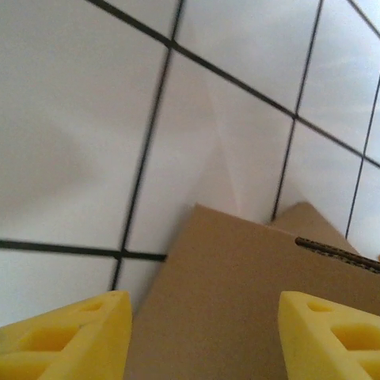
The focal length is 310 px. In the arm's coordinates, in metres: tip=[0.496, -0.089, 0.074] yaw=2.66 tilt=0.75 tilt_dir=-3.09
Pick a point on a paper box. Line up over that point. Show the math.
Paper box: at (248, 270)
Where the gripper would land: (117, 255)
Offset right in the image ~ 0.040 m
Offset up in the image ~ -0.004 m
Image right, in the arm's axes = (cos(yaw), sin(yaw)) = (cos(2.66), sin(2.66)) = (-0.886, 0.463)
Image up, in the arm's axes = (-sin(yaw), cos(yaw)) = (-0.463, -0.886)
Move = offset right * image right + offset up * image up = 0.040 * (-0.886, 0.463) + (-0.004) * (-0.463, -0.886) = (-0.034, 0.022) m
Goal = tip + move = (0.496, -0.089) + (-0.034, 0.022) = (0.462, -0.067) m
Distance to move = sqrt((-0.034)**2 + 0.022**2) = 0.040 m
Lined up already (within 0.02 m)? 0.040 >= 0.02, so no
